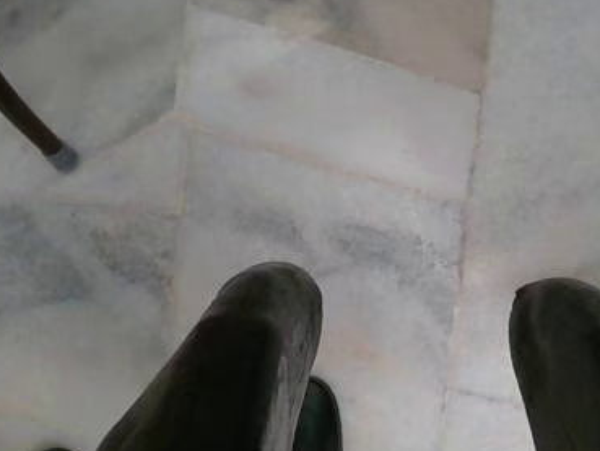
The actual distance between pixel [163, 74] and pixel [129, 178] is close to 114 mm.
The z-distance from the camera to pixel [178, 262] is 686 mm.
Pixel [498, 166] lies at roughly 665 mm from the camera.
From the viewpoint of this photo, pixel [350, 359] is 659 mm away.
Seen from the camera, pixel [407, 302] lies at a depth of 659 mm.
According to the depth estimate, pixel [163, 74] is 709 mm from the camera.
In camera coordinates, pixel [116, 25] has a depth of 721 mm.
